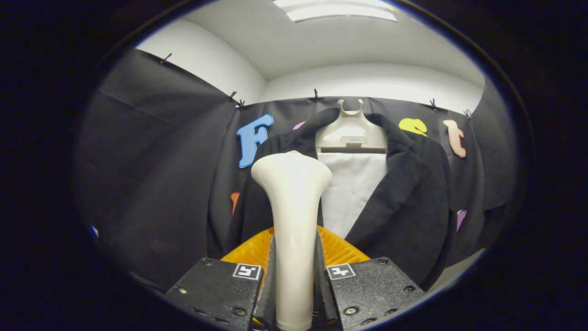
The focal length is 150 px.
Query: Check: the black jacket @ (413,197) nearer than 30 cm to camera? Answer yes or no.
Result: Yes
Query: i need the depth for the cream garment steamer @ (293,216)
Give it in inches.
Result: Around 4.5 in
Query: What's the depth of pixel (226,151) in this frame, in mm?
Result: Around 855 mm
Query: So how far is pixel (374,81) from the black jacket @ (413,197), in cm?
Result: Around 142.1 cm
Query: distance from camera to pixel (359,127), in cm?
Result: Around 26.1 cm
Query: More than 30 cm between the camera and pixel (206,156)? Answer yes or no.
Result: Yes
